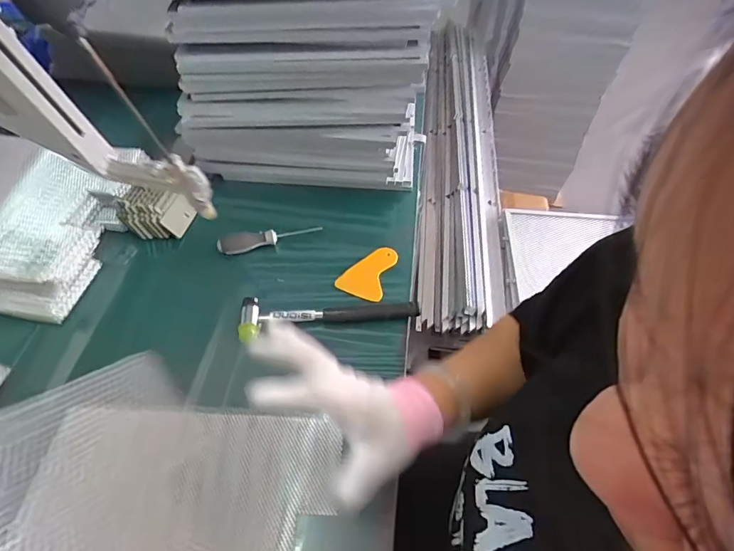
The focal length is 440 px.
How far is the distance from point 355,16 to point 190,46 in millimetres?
219

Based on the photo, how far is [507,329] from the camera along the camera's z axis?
18.77 inches

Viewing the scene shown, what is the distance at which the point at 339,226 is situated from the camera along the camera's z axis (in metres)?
0.80

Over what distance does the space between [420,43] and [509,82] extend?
0.94 m

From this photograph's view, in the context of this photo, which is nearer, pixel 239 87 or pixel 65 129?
pixel 65 129

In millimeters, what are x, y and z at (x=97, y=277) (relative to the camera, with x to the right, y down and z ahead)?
(-409, 4, 662)

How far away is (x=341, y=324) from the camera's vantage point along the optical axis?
0.60 metres

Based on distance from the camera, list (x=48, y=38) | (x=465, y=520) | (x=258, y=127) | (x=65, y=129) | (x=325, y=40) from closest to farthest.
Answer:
(x=65, y=129), (x=465, y=520), (x=325, y=40), (x=258, y=127), (x=48, y=38)

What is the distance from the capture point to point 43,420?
31.5 centimetres

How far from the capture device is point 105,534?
11.34 inches

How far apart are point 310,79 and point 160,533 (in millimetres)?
549

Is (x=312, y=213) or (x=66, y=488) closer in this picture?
(x=66, y=488)

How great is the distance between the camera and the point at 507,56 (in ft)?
4.41

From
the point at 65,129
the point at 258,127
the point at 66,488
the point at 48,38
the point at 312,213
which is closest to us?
the point at 65,129

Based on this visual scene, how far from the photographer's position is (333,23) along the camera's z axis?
0.56 meters

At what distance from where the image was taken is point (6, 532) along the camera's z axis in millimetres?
267

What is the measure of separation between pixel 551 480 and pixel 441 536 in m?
0.47

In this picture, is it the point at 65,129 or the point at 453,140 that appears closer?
the point at 65,129

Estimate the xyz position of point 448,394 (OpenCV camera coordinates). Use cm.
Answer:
(7.9, 11.5, 42.3)

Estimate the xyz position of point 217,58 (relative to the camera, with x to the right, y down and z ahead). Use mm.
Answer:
(-201, -291, 585)

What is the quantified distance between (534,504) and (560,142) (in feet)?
5.02

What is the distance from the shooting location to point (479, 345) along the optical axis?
0.46m

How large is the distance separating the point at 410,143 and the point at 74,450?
0.68m
